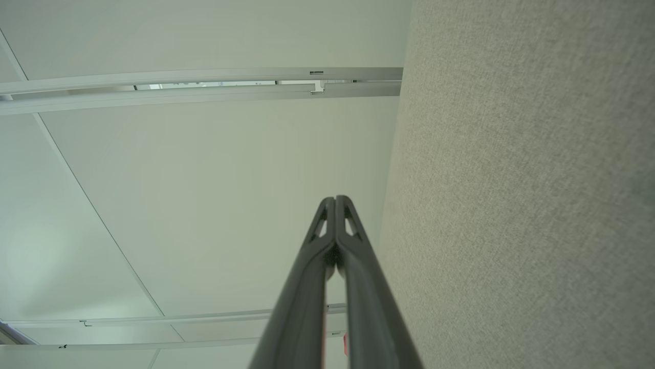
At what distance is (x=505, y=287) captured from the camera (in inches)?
6.73

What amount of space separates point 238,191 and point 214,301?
62.5 centimetres

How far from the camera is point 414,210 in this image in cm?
32.0

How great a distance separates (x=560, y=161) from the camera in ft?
0.424

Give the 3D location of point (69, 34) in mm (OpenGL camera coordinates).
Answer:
(-632, 368, -581)

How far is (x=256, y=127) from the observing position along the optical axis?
734 mm

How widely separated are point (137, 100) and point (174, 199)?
0.328 metres

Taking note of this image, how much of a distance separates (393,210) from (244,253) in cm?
75.2

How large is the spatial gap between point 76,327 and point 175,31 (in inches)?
55.89

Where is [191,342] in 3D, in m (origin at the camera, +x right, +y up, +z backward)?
(-0.661, -0.766, -1.204)

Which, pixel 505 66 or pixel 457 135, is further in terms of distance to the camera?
pixel 457 135

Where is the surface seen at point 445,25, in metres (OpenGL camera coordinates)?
(0.113, 0.152, -0.238)

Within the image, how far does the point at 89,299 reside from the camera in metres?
1.036

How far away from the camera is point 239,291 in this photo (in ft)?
3.631

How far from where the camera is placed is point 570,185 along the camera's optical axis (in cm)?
12.4

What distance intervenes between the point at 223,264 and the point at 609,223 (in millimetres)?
1098

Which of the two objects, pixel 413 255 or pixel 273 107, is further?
pixel 273 107

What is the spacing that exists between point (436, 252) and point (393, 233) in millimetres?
153

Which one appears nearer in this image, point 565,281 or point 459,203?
point 565,281

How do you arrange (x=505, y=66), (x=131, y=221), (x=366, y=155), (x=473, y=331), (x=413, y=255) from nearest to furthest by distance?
(x=505, y=66) < (x=473, y=331) < (x=413, y=255) < (x=366, y=155) < (x=131, y=221)

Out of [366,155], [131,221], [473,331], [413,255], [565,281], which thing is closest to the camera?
[565,281]

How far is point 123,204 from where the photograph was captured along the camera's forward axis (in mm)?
839

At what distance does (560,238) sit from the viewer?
0.131 m
